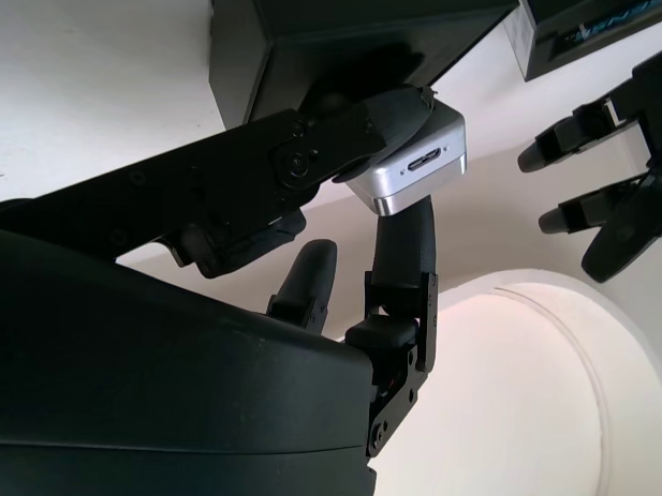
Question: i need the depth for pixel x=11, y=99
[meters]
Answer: 0.154 meters

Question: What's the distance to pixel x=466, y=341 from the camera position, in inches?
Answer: 40.4 inches

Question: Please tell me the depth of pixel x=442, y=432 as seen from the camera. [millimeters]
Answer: 1004 millimeters

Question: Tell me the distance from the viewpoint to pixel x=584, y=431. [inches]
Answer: 44.1 inches

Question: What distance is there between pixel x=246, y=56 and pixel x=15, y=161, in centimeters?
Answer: 15.0 centimeters

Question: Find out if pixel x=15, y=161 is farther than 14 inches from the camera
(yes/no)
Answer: No

